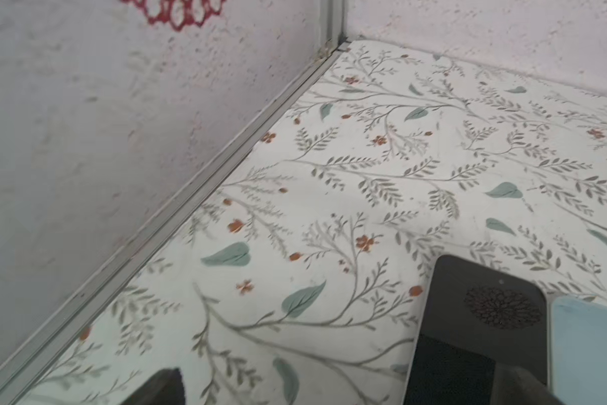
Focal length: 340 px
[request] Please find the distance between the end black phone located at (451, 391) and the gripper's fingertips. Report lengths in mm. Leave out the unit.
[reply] 107
